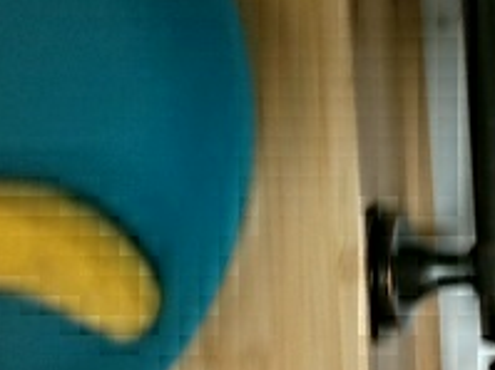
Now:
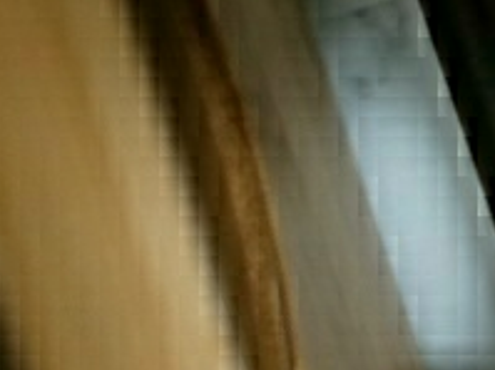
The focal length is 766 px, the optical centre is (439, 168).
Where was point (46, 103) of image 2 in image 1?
out of view
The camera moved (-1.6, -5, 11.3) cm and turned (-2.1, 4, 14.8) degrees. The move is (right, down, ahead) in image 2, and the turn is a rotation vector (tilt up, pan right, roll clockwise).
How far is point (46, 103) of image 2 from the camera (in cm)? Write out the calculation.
Match in image 1: out of view, so can't triangulate
Estimated depth ≈ 11.5 cm
